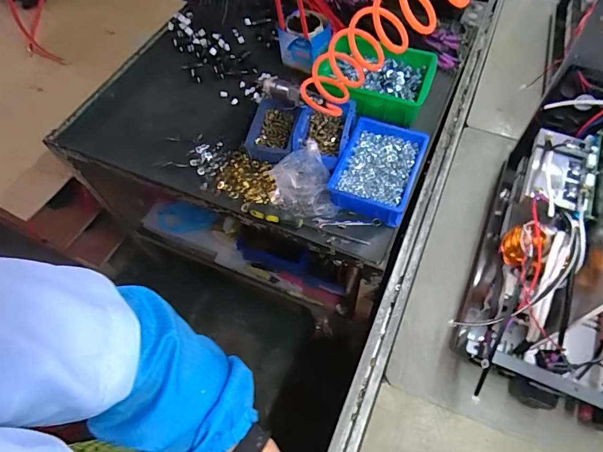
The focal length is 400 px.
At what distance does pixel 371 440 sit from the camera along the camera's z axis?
591mm

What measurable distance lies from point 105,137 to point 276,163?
42.0 cm

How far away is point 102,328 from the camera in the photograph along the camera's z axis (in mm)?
291

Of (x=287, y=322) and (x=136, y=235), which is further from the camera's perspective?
(x=287, y=322)

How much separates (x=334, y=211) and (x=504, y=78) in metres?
0.575

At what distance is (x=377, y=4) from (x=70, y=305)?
0.457 meters

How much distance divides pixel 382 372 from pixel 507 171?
1.578 feet

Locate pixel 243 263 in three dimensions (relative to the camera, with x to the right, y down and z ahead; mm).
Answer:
(-163, 108, 1169)

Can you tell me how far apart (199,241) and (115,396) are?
3.020 feet

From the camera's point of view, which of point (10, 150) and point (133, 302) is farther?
point (10, 150)

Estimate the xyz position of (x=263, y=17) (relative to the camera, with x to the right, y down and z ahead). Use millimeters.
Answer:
(-96, -550, 1069)

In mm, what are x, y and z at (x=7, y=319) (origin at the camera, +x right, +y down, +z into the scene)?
(-152, 49, 225)

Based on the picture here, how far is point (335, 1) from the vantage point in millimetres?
1074

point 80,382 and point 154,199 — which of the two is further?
point 154,199

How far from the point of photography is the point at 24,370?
0.232 metres

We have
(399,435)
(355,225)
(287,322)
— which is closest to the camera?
(399,435)

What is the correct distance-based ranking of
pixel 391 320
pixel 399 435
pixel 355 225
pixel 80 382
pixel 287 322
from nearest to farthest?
1. pixel 80 382
2. pixel 399 435
3. pixel 391 320
4. pixel 355 225
5. pixel 287 322

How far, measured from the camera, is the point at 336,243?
740mm

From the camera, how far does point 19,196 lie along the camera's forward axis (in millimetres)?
1259

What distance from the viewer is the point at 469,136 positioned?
87.0cm

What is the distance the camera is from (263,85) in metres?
0.909

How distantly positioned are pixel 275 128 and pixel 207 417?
25.91 inches

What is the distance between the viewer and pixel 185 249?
1212mm
